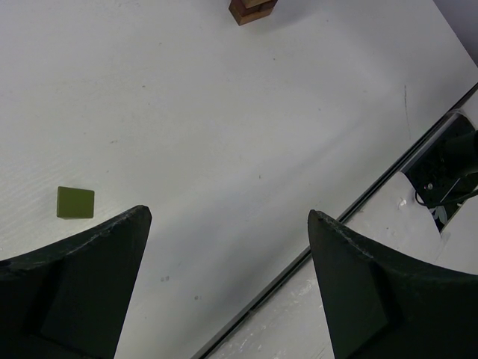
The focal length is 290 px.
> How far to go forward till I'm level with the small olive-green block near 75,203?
Something like 8.3 centimetres.
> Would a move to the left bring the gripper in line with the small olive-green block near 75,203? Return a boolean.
True
